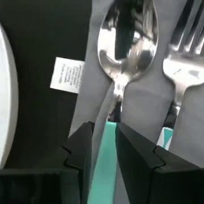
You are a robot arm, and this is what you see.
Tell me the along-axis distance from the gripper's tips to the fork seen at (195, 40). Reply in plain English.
2.1 cm more.
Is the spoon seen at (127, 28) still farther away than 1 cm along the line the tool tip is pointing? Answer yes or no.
Yes.
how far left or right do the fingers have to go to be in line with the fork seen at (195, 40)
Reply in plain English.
For the fork seen at (195, 40): 5.3 cm to the right.
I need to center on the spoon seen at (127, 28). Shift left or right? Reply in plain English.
The answer is right.
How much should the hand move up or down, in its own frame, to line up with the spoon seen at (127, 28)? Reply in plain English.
Moving 5.8 cm up aligns it.
